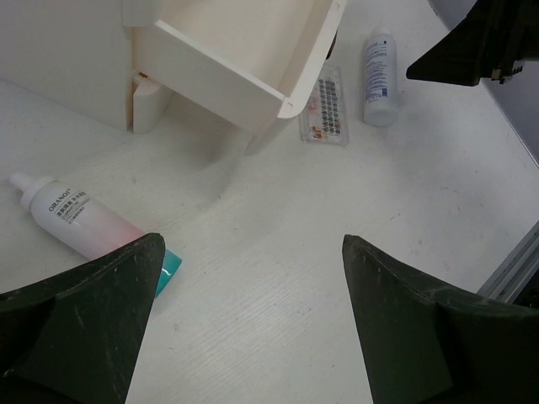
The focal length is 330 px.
Operator: Estimate how far the drawer located at (x=245, y=50) sits to the left or right of the gripper tips. (Unit: millimetres)
Robot: Left 13 millimetres
Operator: Range to the drawer located at (x=245, y=50) in millimetres?
Robot: About 314 millimetres
